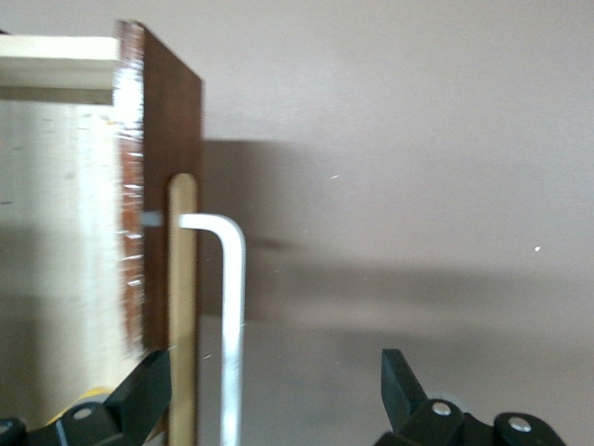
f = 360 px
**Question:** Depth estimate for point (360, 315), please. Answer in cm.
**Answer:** Somewhere near 33.5 cm.

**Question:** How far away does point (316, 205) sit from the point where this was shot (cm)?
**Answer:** I'd estimate 32.9 cm.

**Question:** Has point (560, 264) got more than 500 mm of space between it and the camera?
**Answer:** no

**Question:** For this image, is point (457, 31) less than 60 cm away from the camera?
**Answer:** yes

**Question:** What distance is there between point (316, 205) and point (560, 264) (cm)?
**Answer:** Just about 21.8 cm.

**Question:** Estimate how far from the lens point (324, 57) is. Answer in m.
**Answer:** Maybe 0.314 m.

